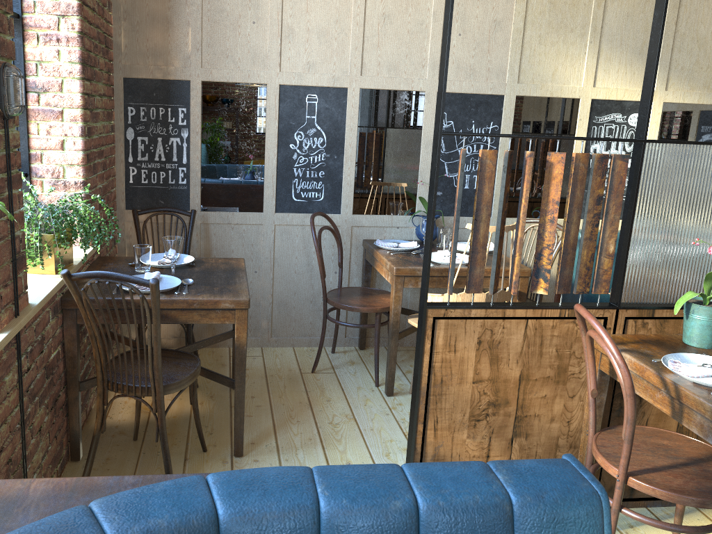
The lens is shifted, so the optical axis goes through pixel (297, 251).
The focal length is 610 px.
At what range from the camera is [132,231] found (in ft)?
12.2

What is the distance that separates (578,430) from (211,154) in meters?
2.43

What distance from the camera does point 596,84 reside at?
3854 mm

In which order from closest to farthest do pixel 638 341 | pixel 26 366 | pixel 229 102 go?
pixel 26 366 < pixel 638 341 < pixel 229 102

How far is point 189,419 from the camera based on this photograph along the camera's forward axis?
2.98 m

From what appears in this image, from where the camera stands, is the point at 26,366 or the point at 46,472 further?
the point at 46,472

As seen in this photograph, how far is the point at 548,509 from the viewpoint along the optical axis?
3.51 feet

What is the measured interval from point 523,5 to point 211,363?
2.85 meters

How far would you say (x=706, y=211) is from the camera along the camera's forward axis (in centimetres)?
221

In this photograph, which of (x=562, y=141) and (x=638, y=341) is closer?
(x=638, y=341)

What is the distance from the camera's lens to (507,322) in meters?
2.19

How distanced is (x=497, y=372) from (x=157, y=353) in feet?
4.05

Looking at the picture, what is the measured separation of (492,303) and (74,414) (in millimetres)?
1722

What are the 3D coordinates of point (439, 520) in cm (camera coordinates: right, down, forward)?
(24, 46, 104)

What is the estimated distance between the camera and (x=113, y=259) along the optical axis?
3.07m

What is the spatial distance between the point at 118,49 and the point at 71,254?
4.88 ft

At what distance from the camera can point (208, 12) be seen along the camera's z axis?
3495mm

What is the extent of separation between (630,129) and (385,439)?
2627 mm

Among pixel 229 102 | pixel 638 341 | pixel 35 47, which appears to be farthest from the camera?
pixel 229 102

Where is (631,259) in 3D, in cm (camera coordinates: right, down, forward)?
(121, 3, 222)

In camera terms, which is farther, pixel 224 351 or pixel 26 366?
pixel 224 351

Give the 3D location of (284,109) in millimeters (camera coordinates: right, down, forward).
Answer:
(-85, -847, 3662)

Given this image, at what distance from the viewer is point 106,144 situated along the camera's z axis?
332 centimetres
